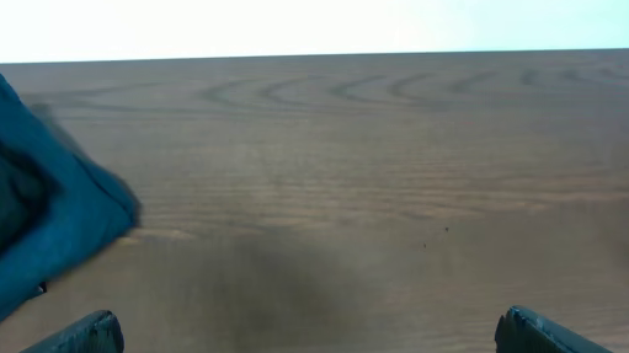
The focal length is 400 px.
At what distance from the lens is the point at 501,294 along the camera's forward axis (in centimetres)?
42.4

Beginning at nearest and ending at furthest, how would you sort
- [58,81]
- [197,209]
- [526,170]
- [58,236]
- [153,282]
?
[58,236] < [153,282] < [197,209] < [526,170] < [58,81]

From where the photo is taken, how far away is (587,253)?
464 mm

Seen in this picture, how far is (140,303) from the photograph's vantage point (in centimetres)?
39.1

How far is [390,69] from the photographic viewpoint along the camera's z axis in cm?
67.9

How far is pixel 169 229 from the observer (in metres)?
0.449

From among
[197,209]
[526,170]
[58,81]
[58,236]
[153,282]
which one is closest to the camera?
[58,236]

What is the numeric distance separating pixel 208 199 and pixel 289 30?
0.329 m

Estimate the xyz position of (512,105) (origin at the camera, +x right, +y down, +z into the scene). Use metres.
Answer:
(0.314, -0.113, 0.638)

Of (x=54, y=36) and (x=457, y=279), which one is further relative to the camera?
(x=54, y=36)

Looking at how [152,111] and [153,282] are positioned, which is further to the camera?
[152,111]

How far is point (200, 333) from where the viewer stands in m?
0.375

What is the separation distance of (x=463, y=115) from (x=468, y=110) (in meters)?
0.017

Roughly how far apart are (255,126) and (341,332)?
0.309 meters

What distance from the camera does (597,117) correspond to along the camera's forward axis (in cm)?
63.4

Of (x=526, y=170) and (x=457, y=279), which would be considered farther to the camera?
(x=526, y=170)

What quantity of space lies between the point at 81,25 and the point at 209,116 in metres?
0.248

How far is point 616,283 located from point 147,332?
50.1 centimetres

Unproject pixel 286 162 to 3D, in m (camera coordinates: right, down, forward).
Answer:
(-0.037, -0.018, 0.526)

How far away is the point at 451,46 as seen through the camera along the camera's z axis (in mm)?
718

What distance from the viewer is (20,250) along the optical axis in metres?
0.344

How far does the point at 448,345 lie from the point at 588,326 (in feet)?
0.507

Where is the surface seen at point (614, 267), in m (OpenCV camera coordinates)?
(0.345, 0.105, 0.455)
